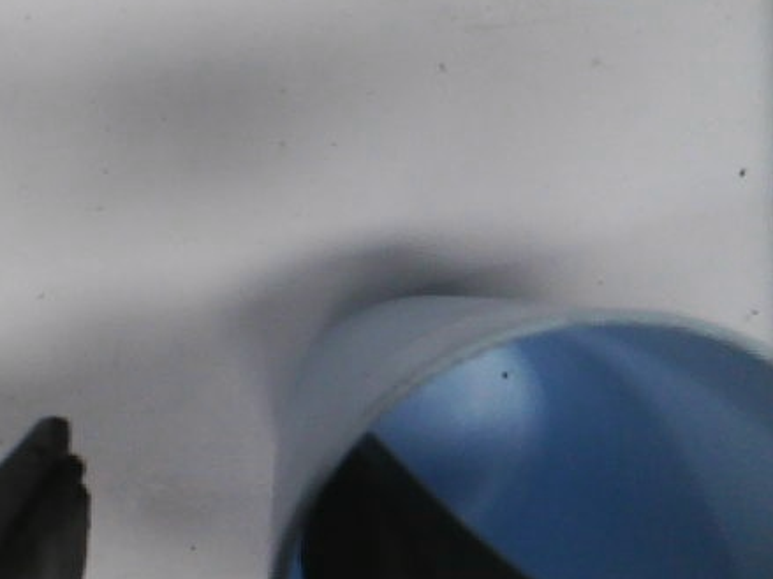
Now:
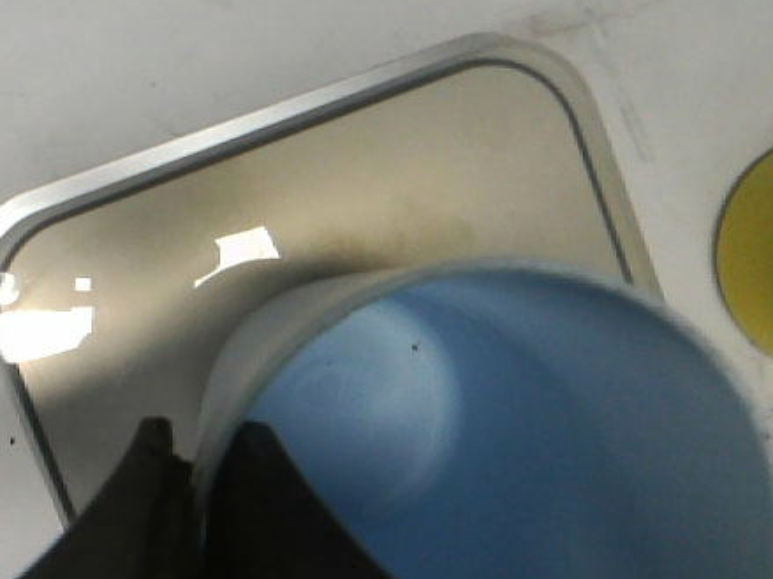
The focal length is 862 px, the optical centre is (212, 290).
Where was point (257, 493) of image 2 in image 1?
on the gripper
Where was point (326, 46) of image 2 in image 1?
out of view
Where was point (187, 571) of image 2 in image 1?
on the gripper
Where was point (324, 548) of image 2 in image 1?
on the gripper
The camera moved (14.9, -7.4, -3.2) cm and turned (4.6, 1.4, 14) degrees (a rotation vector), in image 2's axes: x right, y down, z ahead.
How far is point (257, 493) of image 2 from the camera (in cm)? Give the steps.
Same point in image 1: it moves with the camera, so can't triangulate
Depth ~ 10.2 cm
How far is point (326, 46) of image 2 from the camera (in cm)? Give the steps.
Same point in image 1: out of view, so can't triangulate
Depth ~ 22.0 cm
